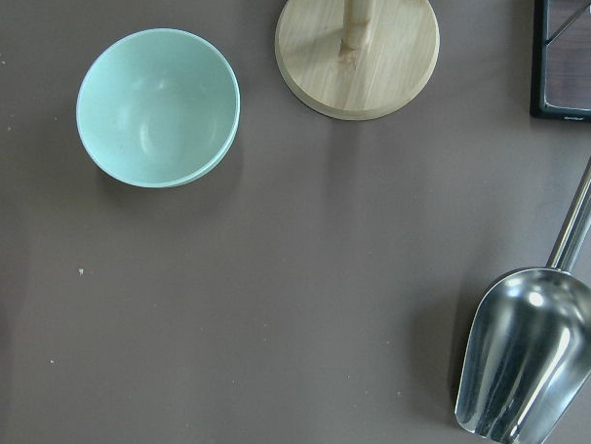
i need the depth for the spot at (138, 376)
A. 39.0 centimeters
B. 66.5 centimeters
C. 22.9 centimeters
Answer: A.
Say how far the spot at (510, 335) is from the spot at (40, 397).
A. 20.6 centimeters
B. 40.0 centimeters
Answer: B.
Please tell me the depth of the spot at (134, 345) as seen from the camera.
A. 20.2 centimeters
B. 39.4 centimeters
Answer: B.
Camera distance of the spot at (552, 14)?
A. 21.6 centimeters
B. 40.8 centimeters
Answer: B.
